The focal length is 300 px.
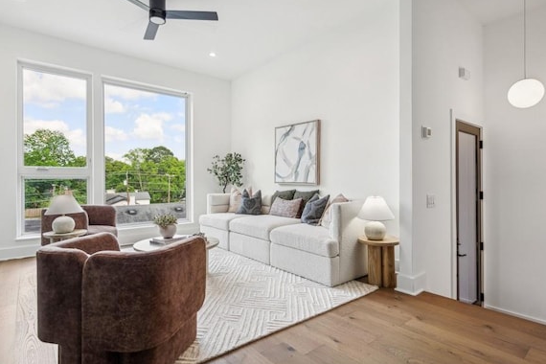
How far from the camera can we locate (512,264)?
3.86 metres

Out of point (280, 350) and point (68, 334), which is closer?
point (68, 334)

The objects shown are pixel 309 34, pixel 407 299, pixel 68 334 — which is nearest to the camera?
pixel 68 334

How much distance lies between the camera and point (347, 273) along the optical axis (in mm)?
3258

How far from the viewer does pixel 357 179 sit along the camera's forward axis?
3994 millimetres

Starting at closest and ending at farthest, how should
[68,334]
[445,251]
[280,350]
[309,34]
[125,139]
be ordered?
1. [68,334]
2. [280,350]
3. [445,251]
4. [309,34]
5. [125,139]

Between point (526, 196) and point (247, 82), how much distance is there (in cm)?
474

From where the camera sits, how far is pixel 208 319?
2.43 m

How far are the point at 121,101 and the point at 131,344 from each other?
469 cm

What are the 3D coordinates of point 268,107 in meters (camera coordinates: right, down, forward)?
(-0.08, -1.34, 5.43)

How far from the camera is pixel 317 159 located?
14.7ft

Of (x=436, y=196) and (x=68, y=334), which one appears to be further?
(x=436, y=196)

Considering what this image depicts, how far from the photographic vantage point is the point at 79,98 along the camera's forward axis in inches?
187

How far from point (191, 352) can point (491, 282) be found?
4.02m

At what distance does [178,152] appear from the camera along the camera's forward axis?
5.85 metres

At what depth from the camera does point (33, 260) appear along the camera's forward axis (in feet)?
13.8

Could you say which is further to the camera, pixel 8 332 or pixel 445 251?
pixel 445 251

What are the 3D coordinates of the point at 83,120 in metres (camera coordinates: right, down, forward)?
(-3.00, -0.98, 4.77)

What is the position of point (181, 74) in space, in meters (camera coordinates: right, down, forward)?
(-1.74, -2.05, 5.72)

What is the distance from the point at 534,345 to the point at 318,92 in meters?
3.64

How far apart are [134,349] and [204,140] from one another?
4.84m

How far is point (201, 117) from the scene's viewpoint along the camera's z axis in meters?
5.97

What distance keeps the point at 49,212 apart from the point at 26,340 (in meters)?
1.23
